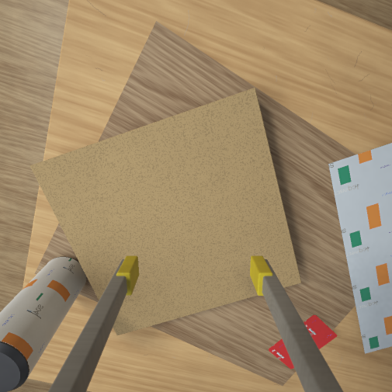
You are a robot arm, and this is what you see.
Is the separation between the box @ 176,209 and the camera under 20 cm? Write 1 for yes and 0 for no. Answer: 0
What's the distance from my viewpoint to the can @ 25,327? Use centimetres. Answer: The depth is 21.1 cm.
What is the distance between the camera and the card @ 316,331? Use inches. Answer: Estimated at 14.3 in.
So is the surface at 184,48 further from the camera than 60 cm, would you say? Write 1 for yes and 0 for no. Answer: 0
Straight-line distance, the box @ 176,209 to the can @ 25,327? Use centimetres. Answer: 16.6 cm
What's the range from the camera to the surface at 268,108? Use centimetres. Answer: The camera is 27.6 cm from the surface at 268,108.
